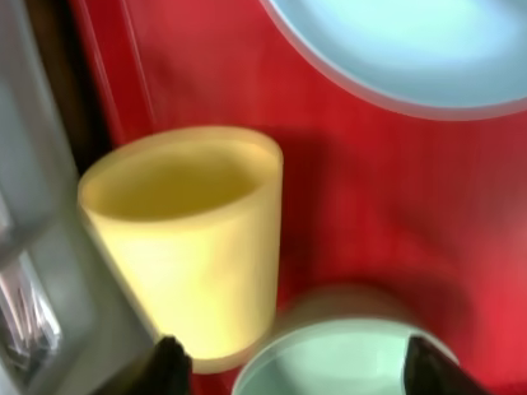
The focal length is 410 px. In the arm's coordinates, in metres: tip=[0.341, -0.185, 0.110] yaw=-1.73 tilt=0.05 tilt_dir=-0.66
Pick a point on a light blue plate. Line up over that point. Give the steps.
Light blue plate: at (443, 49)
Where the gripper would land: (289, 185)
Offset right in the image ~ 0.066 m
Offset up in the image ~ 0.063 m
Image right, in the arm's axes = (cos(yaw), sin(yaw)) = (cos(-1.73), sin(-1.73)) = (-0.159, -0.987)
Image up, in the arm's axes = (-sin(yaw), cos(yaw)) = (0.987, -0.159)
Move = offset right * image right + offset up * image up = 0.066 * (-0.159, -0.987) + 0.063 * (0.987, -0.159) = (0.052, -0.075) m
New position = tip + move = (0.341, -0.185) + (0.052, -0.075) = (0.393, -0.260) m
Distance to move = sqrt(0.052**2 + (-0.075)**2) = 0.091 m
Lined up before moving (within 0.02 m)? 0.091 >= 0.02, so no
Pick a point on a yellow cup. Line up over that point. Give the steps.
Yellow cup: at (166, 172)
Where the gripper would land: (289, 185)
Offset right in the image ~ -0.050 m
Offset up in the image ~ 0.015 m
Image right, in the arm's axes = (cos(yaw), sin(yaw)) = (cos(-1.73), sin(-1.73)) = (-0.159, -0.987)
Image up, in the arm's axes = (-sin(yaw), cos(yaw)) = (0.987, -0.159)
Move = offset right * image right + offset up * image up = -0.050 * (-0.159, -0.987) + 0.015 * (0.987, -0.159) = (0.023, 0.047) m
New position = tip + move = (0.341, -0.185) + (0.023, 0.047) = (0.364, -0.138) m
Distance to move = sqrt(0.023**2 + 0.047**2) = 0.052 m
Lined up before moving (within 0.02 m)? 0.052 >= 0.02, so no
